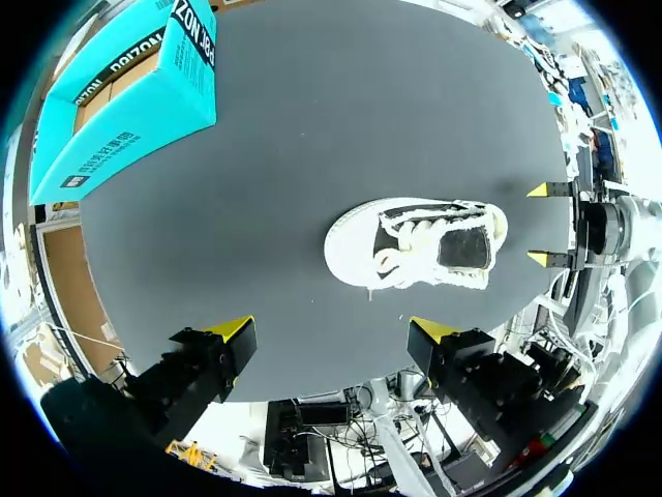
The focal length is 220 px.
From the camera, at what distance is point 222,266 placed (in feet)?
0.86

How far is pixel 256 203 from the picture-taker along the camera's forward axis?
0.832 feet

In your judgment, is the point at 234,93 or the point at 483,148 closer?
the point at 234,93

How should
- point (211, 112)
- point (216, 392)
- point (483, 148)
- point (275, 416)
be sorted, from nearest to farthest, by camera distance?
point (216, 392)
point (211, 112)
point (483, 148)
point (275, 416)

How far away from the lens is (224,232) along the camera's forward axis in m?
0.26

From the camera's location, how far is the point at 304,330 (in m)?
0.29

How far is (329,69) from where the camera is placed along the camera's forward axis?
0.23 m

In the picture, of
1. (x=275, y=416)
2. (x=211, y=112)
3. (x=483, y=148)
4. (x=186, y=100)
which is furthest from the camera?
(x=275, y=416)

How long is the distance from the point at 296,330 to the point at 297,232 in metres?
0.14

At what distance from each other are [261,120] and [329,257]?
0.636ft

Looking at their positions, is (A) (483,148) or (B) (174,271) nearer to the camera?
(B) (174,271)

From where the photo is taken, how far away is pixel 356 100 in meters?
0.24

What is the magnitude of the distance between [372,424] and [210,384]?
121.2 centimetres

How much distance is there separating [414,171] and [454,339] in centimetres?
24.1

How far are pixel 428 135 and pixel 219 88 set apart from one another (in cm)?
30.4

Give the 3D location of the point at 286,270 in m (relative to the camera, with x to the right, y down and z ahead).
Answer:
(-0.060, 0.035, 0.273)

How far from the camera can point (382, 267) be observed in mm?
219

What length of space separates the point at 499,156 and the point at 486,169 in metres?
0.05

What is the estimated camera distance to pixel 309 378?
309mm

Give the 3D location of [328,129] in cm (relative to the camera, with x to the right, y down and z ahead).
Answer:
(-0.6, -14.2, 24.9)

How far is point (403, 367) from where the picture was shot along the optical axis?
330 mm

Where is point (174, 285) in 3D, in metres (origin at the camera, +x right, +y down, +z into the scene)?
(-0.233, 0.062, 0.256)

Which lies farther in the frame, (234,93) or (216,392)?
(234,93)
